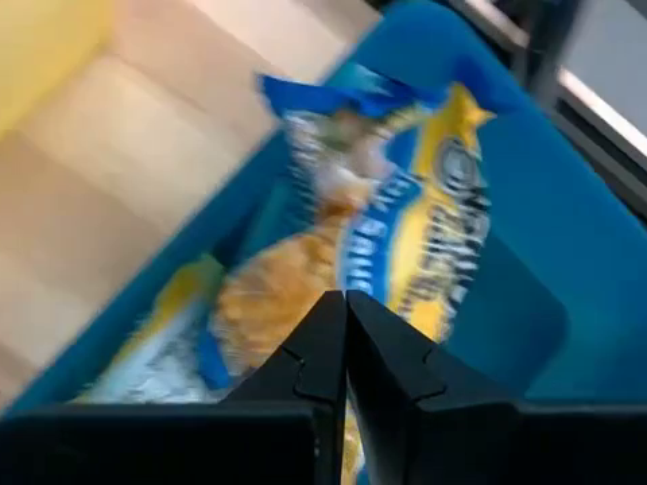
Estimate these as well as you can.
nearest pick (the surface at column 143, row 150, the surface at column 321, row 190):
The surface at column 321, row 190
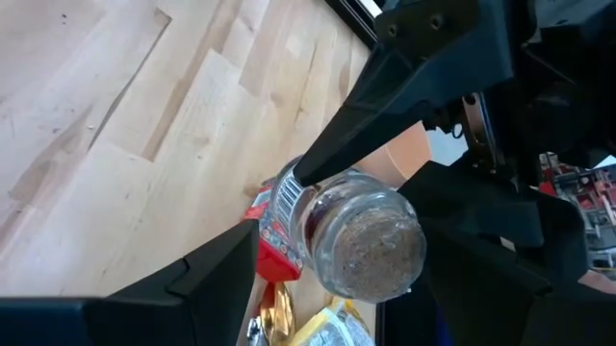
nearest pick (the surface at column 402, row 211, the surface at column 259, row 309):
The surface at column 402, row 211
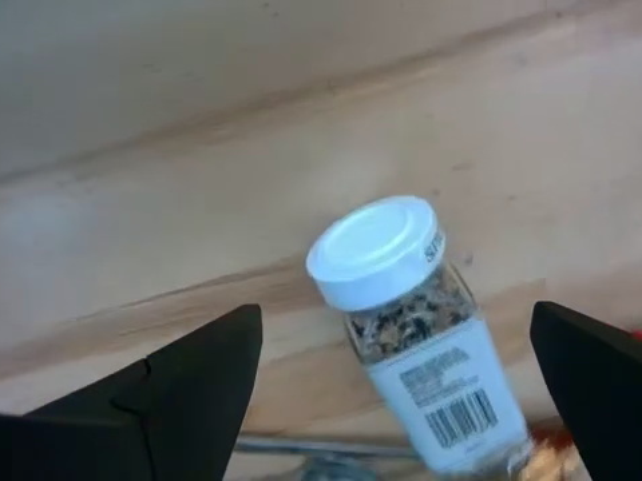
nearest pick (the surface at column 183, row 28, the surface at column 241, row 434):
The surface at column 183, row 28
